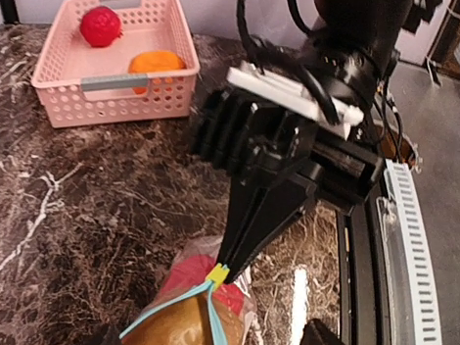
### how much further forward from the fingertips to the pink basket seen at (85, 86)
12.2 in.

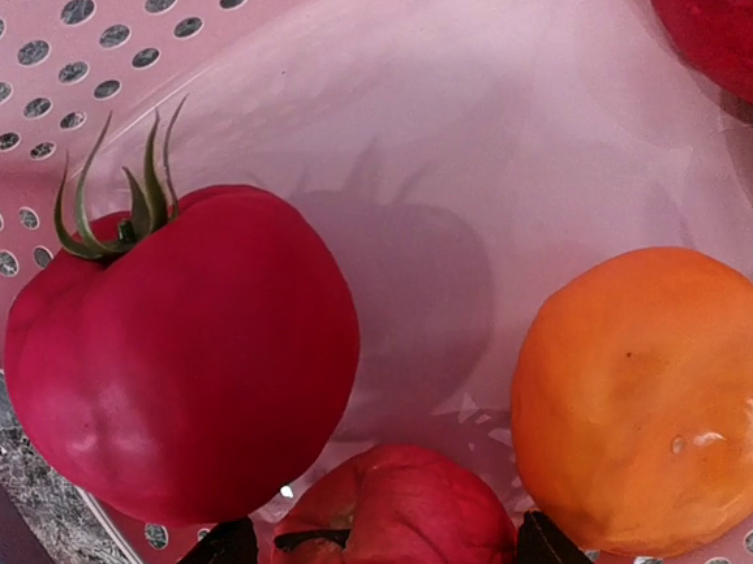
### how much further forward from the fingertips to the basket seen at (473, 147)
2.6 in.

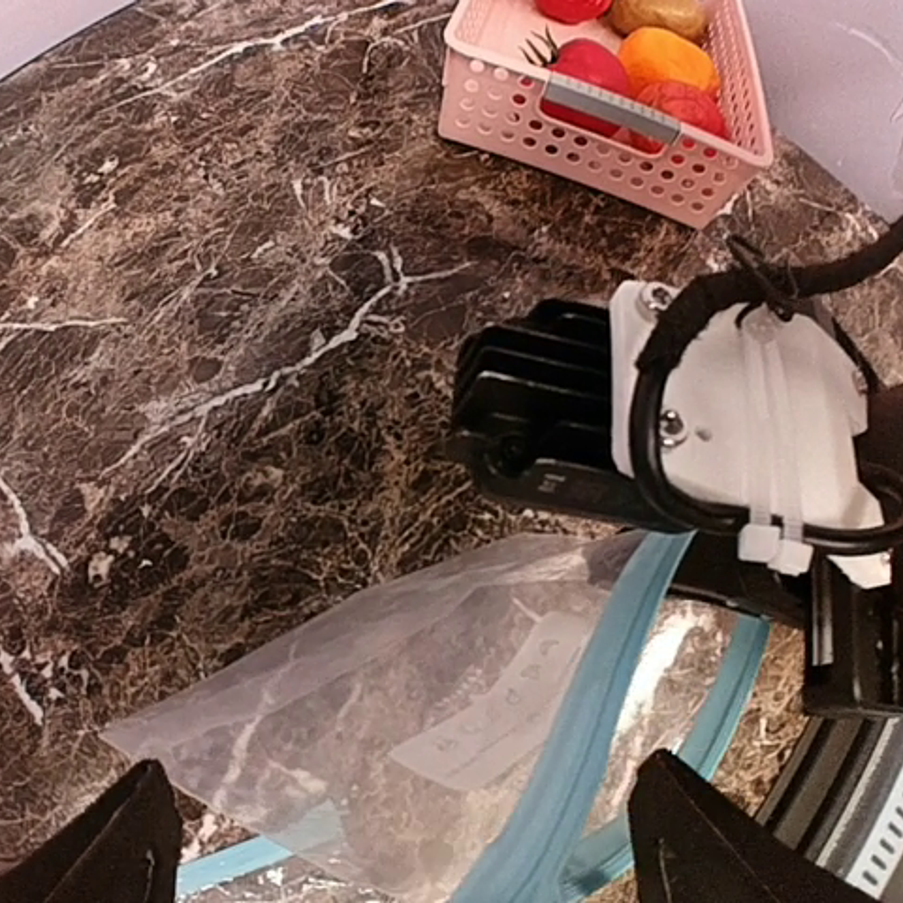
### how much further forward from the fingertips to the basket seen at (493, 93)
13.2 in.

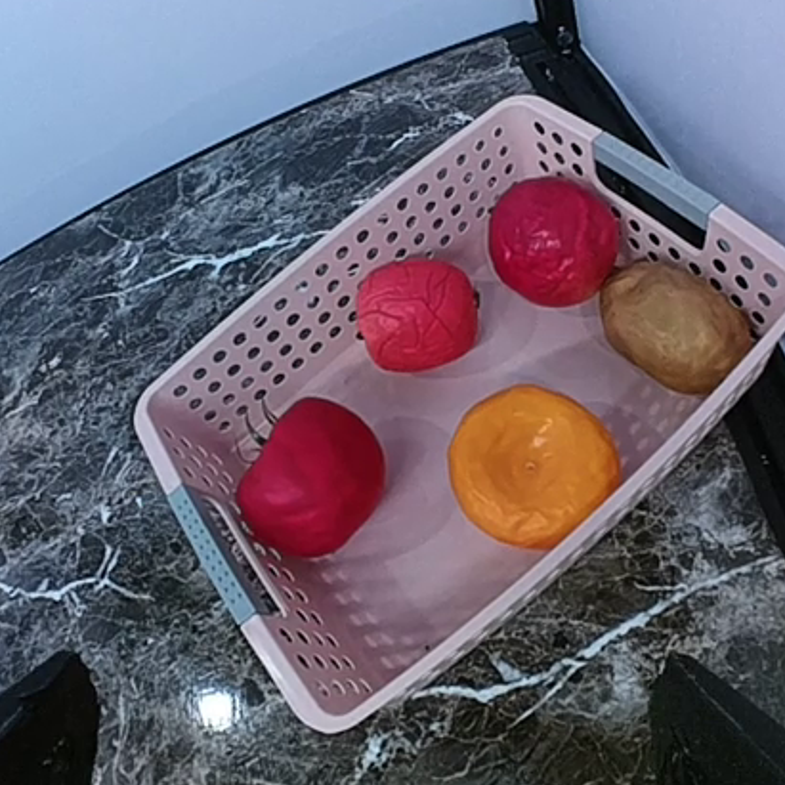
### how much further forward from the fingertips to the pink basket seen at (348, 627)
6.8 in.

